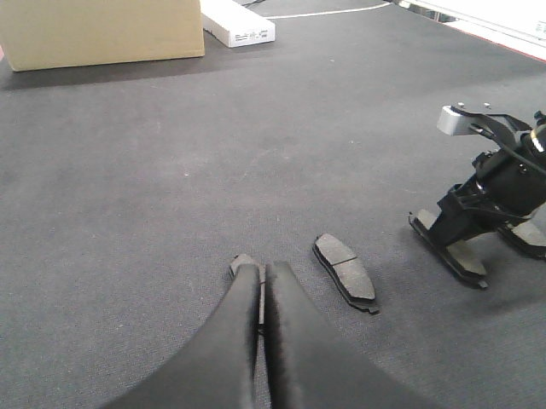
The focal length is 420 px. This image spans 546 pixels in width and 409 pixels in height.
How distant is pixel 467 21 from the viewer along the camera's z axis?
4.069 feet

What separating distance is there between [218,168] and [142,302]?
0.842 feet

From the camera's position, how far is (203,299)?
428mm

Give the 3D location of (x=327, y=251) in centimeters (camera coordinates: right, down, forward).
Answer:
(7.1, 7.3, 46.4)

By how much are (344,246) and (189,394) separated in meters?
0.423

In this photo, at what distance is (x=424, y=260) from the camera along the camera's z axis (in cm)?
46.7

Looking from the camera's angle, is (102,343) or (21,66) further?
(21,66)

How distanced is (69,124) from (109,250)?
374 mm

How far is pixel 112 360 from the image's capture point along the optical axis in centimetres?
37.5

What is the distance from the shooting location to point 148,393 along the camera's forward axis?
0.061 metres

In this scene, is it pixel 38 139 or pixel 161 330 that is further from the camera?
pixel 38 139

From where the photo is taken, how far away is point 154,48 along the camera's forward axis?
102.5 centimetres

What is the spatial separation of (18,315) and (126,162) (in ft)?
0.950

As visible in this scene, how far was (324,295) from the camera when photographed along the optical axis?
0.429 meters

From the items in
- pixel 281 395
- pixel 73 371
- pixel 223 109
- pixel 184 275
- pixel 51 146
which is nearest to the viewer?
pixel 281 395

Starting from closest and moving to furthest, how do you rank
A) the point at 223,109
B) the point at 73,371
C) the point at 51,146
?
1. the point at 73,371
2. the point at 51,146
3. the point at 223,109

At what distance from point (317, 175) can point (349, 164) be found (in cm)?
5.8

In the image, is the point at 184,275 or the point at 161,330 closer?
the point at 161,330

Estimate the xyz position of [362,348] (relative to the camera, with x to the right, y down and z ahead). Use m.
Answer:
(0.090, 0.147, 0.381)

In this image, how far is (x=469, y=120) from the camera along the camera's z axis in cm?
39.4

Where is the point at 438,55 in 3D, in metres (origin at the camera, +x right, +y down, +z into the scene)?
(0.433, -0.321, 1.044)

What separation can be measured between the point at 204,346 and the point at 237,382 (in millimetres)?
14

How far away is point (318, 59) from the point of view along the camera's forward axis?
3.413ft
